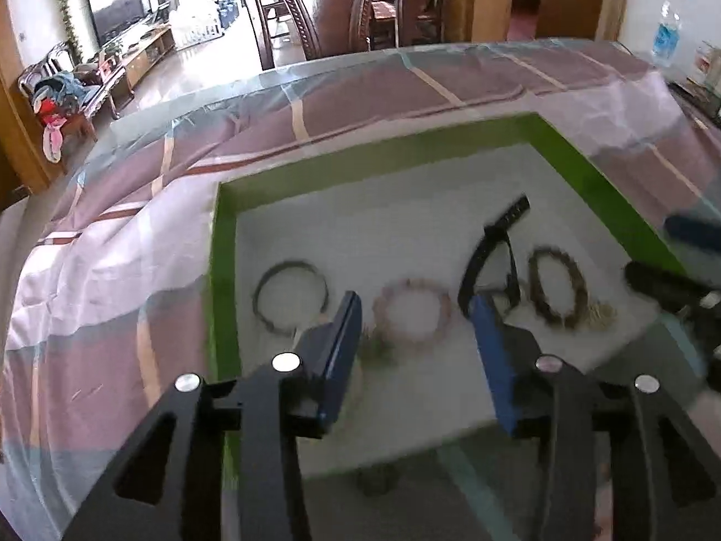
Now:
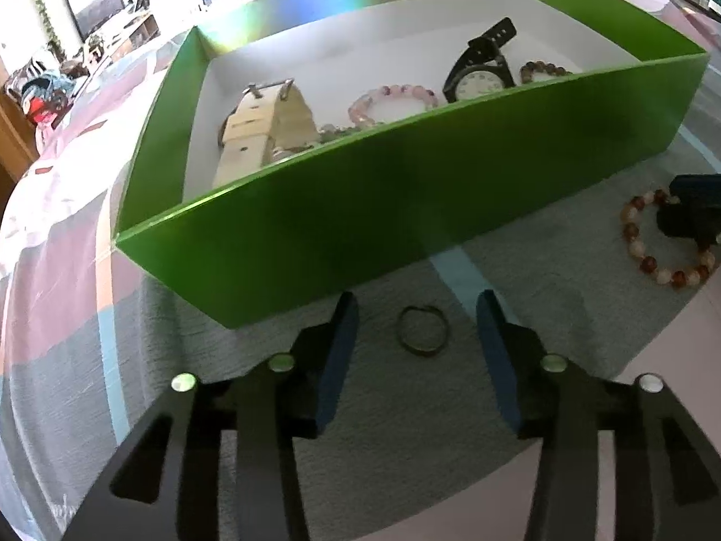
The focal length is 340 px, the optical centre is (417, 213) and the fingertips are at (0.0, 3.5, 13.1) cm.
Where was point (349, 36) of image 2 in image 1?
[375, 198]
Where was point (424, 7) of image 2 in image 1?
[447, 171]
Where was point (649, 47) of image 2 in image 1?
[641, 249]
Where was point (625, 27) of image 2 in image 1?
[624, 226]
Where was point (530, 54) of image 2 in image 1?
[540, 228]
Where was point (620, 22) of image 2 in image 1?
[620, 220]
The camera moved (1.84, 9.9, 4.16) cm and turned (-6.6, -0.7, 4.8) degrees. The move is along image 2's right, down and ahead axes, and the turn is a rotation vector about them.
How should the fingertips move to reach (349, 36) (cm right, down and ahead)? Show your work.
Same point in image 1: (375, 198)
Lens distortion: too large to triangulate
Depth by eye ≈ 24.2 cm
Right of the camera ≈ -5.4 cm
Down from the camera ≈ -14.2 cm
From the fingertips = (right, down, depth) - fingertips = (-5.4, -14.2, 24.2) - (0.0, 3.5, 13.1) = (-5.4, -17.7, 11.1) cm
Would closing now pinch that exact spot? no
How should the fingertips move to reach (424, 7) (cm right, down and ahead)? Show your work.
Same point in image 1: (447, 171)
Lens distortion: too large to triangulate
Depth by eye ≈ 24.7 cm
Right of the camera ≈ 0.6 cm
Down from the camera ≈ -17.2 cm
From the fingertips = (right, down, depth) - fingertips = (0.6, -17.2, 24.7) - (0.0, 3.5, 13.1) = (0.6, -20.7, 11.6) cm
Would closing now pinch that exact spot? no
